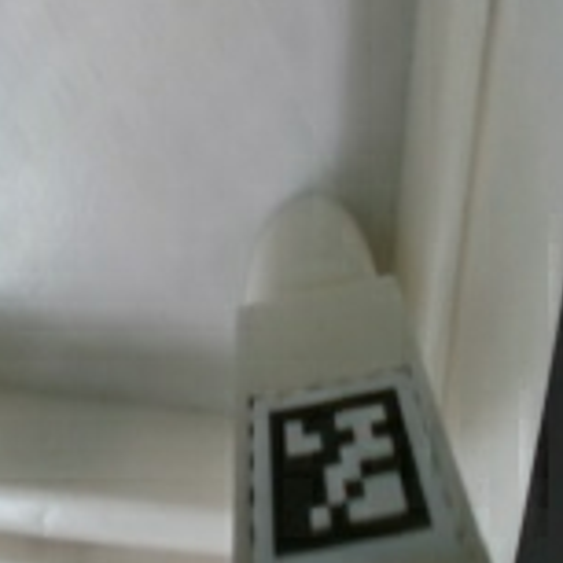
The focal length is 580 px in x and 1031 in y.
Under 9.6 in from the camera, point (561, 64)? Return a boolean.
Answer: True
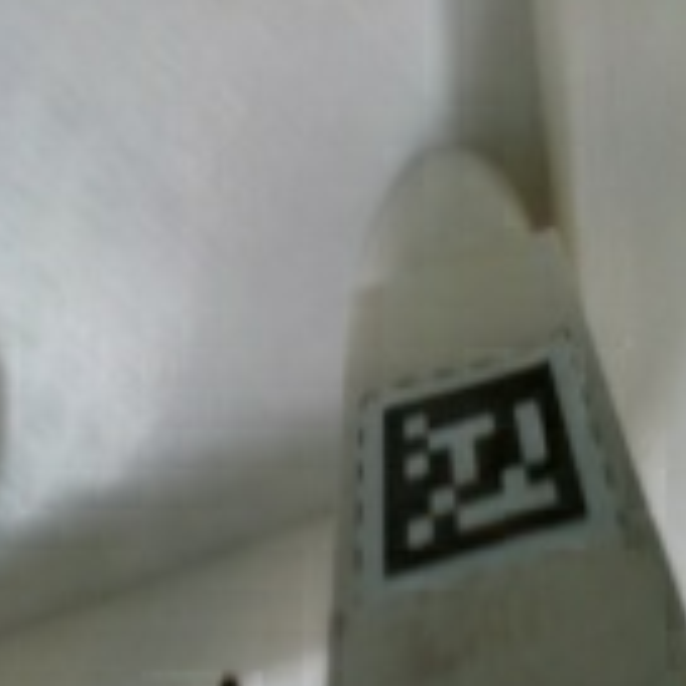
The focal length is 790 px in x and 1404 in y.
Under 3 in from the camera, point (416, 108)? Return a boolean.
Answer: False
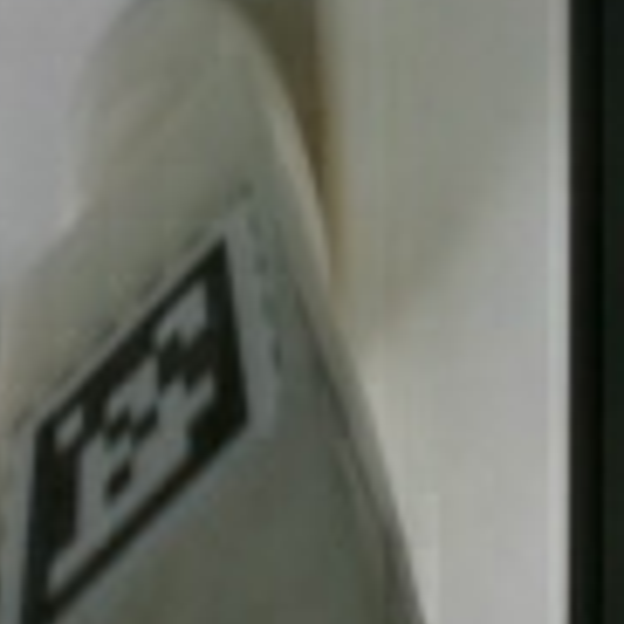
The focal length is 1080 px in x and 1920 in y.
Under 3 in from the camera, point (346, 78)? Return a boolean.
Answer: False
